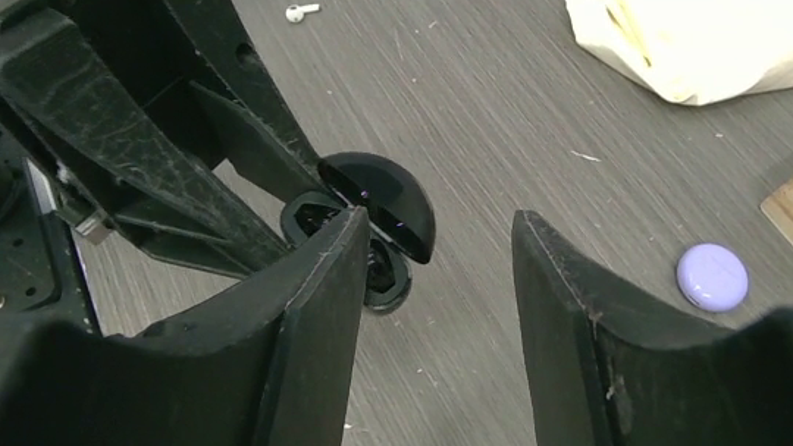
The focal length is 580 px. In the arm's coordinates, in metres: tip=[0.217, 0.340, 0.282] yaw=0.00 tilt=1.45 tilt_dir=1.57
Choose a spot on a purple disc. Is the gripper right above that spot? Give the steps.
Purple disc: at (711, 273)
Spot straight below the gripper: (431, 269)
Error right in the picture ≈ 0.210 m
Error up in the picture ≈ 0.086 m
Picture right, in the arm's axes = (cos(yaw), sin(yaw)) = (cos(0.00), sin(0.00)) = (1.000, 0.000)
Picture up, in the arm's axes = (-sin(yaw), cos(yaw)) = (0.000, 1.000)
Move = error right * picture right + error up * picture up = 0.210 * (1.000, 0.000) + 0.086 * (0.000, 1.000) = (0.210, 0.086) m
New position = tip + move = (0.217, 0.340) + (0.210, 0.086) = (0.427, 0.426) m
Distance to move = sqrt(0.210^2 + 0.086^2) = 0.227 m
Lined up (within 0.02 m)? 0.227 >= 0.02, so no
